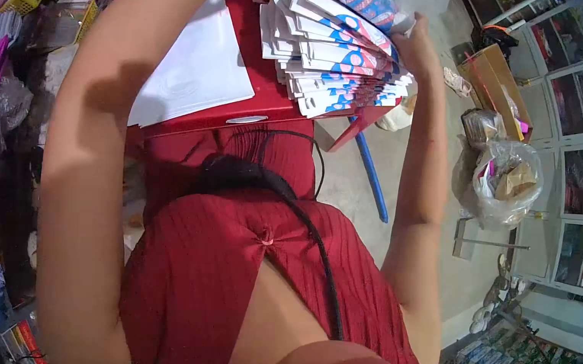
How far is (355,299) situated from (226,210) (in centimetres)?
14.3

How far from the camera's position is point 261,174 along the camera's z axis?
0.446 m

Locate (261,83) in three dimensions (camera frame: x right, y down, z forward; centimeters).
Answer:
(-5.0, -16.8, 37.4)

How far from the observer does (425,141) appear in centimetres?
28.5

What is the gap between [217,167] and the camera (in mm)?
443

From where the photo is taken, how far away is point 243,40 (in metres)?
0.370

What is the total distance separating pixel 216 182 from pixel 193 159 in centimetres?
7.2

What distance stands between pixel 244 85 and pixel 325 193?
0.610 meters

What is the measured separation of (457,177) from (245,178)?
1.216m

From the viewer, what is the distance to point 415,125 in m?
0.306

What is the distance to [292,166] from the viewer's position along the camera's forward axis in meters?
0.453

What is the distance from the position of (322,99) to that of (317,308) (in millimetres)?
308

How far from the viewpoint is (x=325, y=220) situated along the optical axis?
0.245 m

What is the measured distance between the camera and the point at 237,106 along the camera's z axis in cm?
37.6

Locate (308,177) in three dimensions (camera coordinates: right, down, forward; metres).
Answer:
(0.035, -0.008, 0.480)

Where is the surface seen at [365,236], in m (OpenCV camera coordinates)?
(0.308, 0.224, 0.920)

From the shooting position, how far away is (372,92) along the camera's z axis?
0.380m
